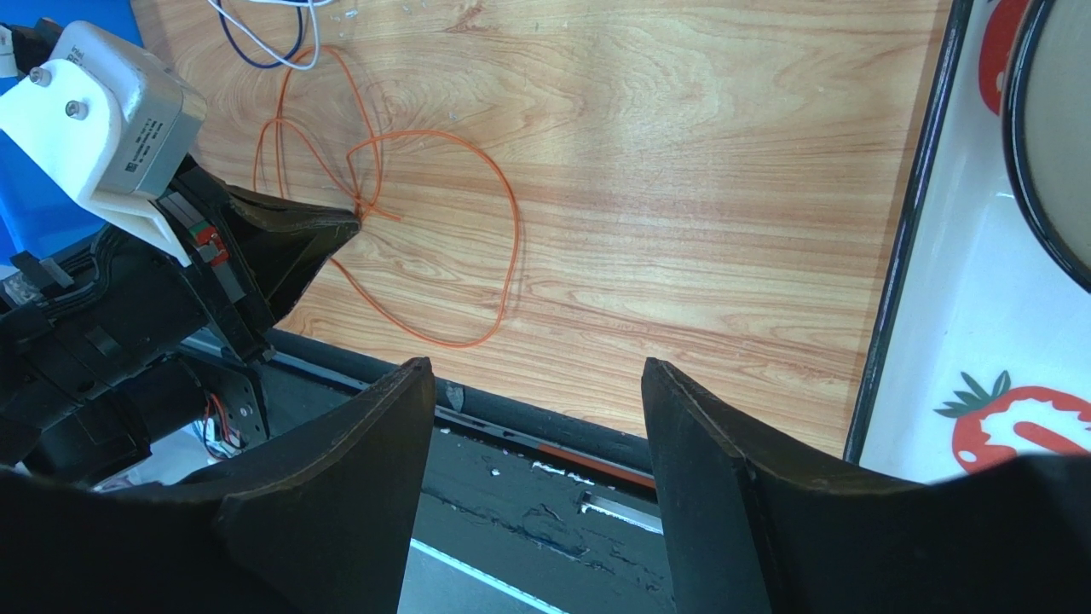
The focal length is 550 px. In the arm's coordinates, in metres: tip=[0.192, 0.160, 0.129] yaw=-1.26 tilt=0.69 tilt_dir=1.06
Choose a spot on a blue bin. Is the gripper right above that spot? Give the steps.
Blue bin: at (47, 223)
Spot straight below the gripper: (671, 253)
Error right in the image ≈ -0.368 m
Error up in the image ≈ -0.007 m, after correcting for the viewing angle (in raw pixels, the point is above the landing spot)
Image right, in the arm's axes = (cos(yaw), sin(yaw)) = (cos(-1.26), sin(-1.26)) = (0.306, -0.952)
Image up, in the arm's axes = (-sin(yaw), cos(yaw)) = (0.952, 0.306)
Move = error right × image right + error up × image up = -0.368 × (0.306, -0.952) + (-0.007) × (0.952, 0.306) = (-0.119, 0.348) m
New position = tip + move = (0.192, 0.160) + (-0.119, 0.348) = (0.073, 0.508) m
Distance to move = √((-0.119)² + 0.348²) = 0.368 m
Lined up (within 0.02 m)? 0.368 ≥ 0.02, so no
